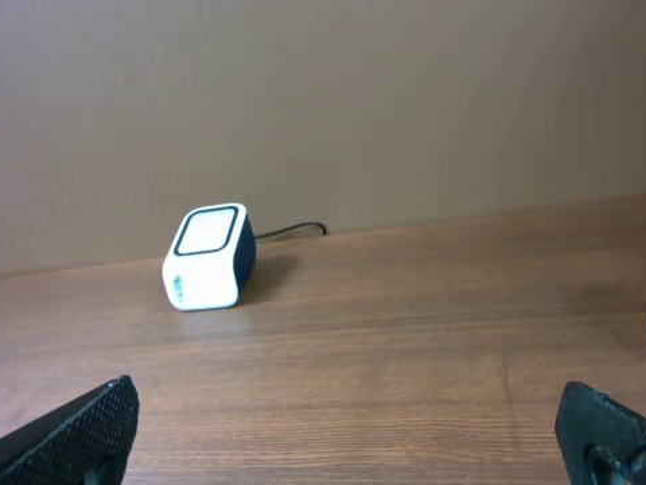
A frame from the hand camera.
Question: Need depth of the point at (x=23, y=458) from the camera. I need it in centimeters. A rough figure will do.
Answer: 7 centimeters

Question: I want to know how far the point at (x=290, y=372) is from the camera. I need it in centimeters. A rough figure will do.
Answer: 40 centimeters

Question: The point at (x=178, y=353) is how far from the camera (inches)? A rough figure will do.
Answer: 18 inches

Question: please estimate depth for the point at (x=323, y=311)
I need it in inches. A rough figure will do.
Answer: 19 inches

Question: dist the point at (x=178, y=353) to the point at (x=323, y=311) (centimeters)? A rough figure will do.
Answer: 16 centimeters

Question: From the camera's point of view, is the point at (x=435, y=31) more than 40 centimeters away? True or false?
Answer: True

